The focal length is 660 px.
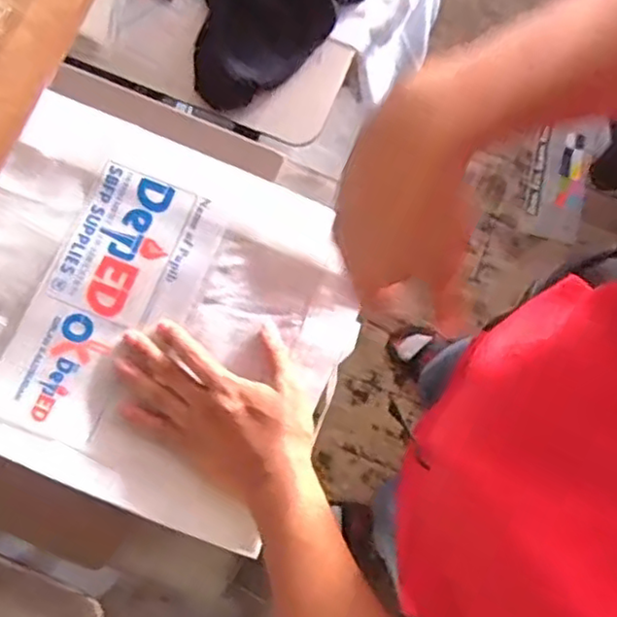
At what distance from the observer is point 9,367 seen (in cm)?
55.0

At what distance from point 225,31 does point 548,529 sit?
24.69 inches

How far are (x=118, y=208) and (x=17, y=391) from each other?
172 mm

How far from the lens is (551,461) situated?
27.7 cm

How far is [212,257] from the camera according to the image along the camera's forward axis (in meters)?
0.565

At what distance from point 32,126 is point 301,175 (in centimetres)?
23.5

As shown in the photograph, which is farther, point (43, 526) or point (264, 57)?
point (264, 57)

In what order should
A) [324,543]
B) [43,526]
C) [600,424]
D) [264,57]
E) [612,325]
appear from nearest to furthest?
1. [600,424]
2. [612,325]
3. [324,543]
4. [43,526]
5. [264,57]

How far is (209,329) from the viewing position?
1.843 feet

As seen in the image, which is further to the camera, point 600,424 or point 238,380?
point 238,380

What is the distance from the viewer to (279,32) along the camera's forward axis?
0.721 meters

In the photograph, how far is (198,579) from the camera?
0.535 meters

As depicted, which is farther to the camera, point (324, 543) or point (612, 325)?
point (324, 543)

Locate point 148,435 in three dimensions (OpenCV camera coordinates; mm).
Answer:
(-130, 103, 542)

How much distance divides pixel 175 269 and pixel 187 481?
0.577 ft

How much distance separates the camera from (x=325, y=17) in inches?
28.52

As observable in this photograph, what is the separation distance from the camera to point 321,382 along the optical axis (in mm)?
551

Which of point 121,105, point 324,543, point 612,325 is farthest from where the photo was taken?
point 121,105

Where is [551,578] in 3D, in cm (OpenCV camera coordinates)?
(9.1, 10.1, 24.4)

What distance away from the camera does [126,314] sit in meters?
0.561

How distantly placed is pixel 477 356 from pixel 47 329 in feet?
1.154

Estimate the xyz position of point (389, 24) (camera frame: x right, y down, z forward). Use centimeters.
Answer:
(9.6, -33.7, 77.7)

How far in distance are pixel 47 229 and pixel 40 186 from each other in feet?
0.129
